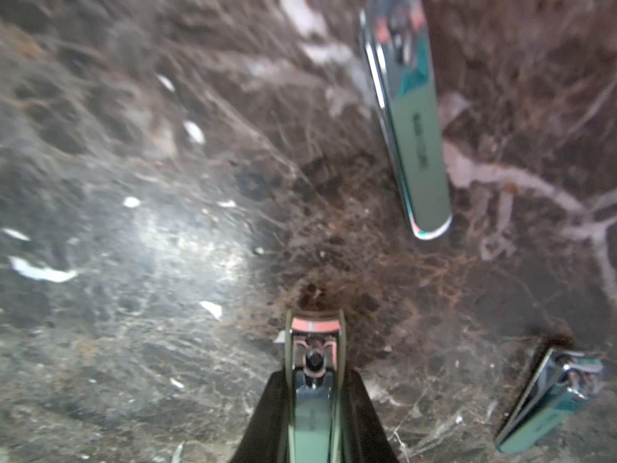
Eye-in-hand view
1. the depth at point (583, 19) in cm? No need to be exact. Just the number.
6
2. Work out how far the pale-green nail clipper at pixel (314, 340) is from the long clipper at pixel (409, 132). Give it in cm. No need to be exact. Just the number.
6
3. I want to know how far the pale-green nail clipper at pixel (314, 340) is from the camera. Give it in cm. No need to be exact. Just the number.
8
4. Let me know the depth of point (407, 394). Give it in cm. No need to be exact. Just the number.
10
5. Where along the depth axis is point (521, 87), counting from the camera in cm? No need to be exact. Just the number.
7
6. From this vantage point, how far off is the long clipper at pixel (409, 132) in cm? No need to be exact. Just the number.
6
